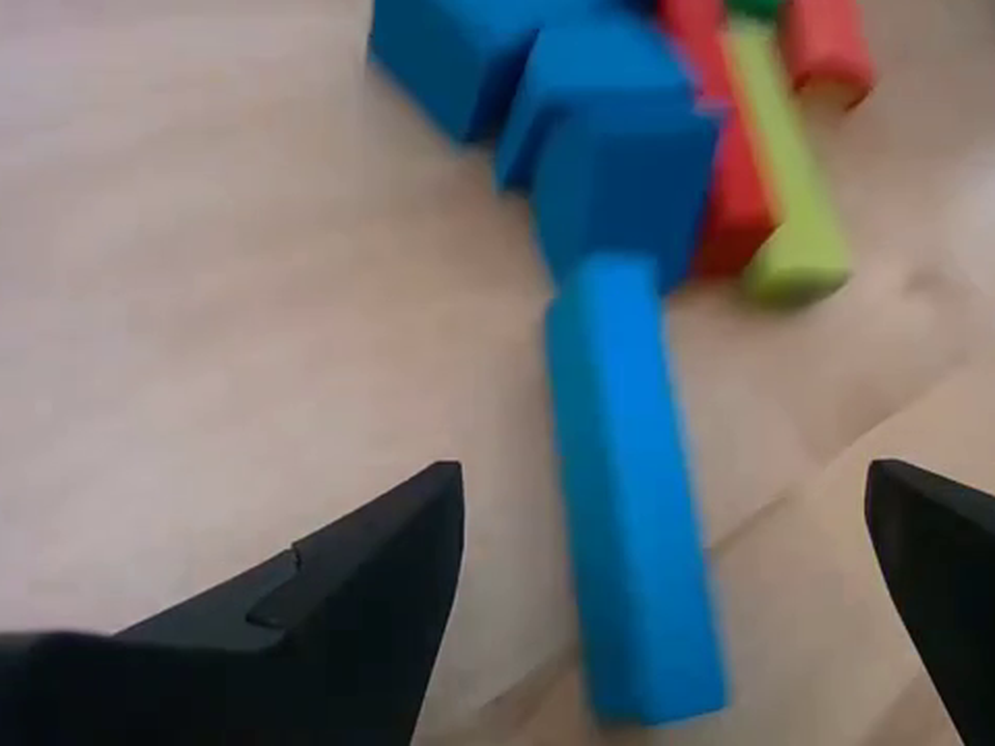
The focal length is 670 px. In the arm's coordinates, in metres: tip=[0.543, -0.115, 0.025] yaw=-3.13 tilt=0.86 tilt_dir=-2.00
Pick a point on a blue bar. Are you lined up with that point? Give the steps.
Blue bar: pixel (633, 498)
Spot straight below the gripper: (656, 497)
Gap right in the image ≈ -0.004 m
Gap up in the image ≈ -0.001 m
Image right, in the arm's axes = (cos(yaw), sin(yaw)) = (cos(-3.13), sin(-3.13)) = (-1.000, -0.012)
Image up, in the arm's axes = (-sin(yaw), cos(yaw)) = (0.012, -1.000)
Move = gap right × image right + gap up × image up = -0.004 × (-1.000, -0.012) + (-0.001) × (0.012, -1.000) = (0.004, 0.001) m
Target = tip + move = (0.543, -0.115) + (0.004, 0.001) = (0.547, -0.114) m
Length of the move = √(0.004² + 0.001²) = 0.004 m
Lined up (within 0.02 m)? 0.004 < 0.02, so yes
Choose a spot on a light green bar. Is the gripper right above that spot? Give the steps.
Light green bar: pixel (788, 175)
Spot straight below the gripper: (656, 497)
Gap right in the image ≈ 0.041 m
Gap up in the image ≈ 0.084 m
Image right, in the arm's axes = (cos(yaw), sin(yaw)) = (cos(-3.13), sin(-3.13)) = (-1.000, -0.012)
Image up, in the arm's axes = (-sin(yaw), cos(yaw)) = (0.012, -1.000)
Move = gap right × image right + gap up × image up = 0.041 × (-1.000, -0.012) + 0.084 × (0.012, -1.000) = (-0.040, -0.084) m
Target = tip + move = (0.543, -0.115) + (-0.040, -0.084) = (0.503, -0.199) m
Length of the move = √((-0.040)² + (-0.084)²) = 0.093 m
Lined up (within 0.02 m)? 0.093 ≥ 0.02, so no
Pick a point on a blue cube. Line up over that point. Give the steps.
Blue cube: pixel (612, 146)
Spot straight below the gripper: (656, 497)
Gap right in the image ≈ -0.012 m
Gap up in the image ≈ 0.061 m
Image right, in the arm's axes = (cos(yaw), sin(yaw)) = (cos(-3.13), sin(-3.13)) = (-1.000, -0.012)
Image up, in the arm's axes = (-sin(yaw), cos(yaw)) = (0.012, -1.000)
Move = gap right × image right + gap up × image up = -0.012 × (-1.000, -0.012) + 0.061 × (0.012, -1.000) = (0.013, -0.061) m
Target = tip + move = (0.543, -0.115) + (0.013, -0.061) = (0.556, -0.176) m
Length of the move = √(0.013² + (-0.061)²) = 0.062 m
Lined up already (within 0.02 m)? 0.062 ≥ 0.02, so no
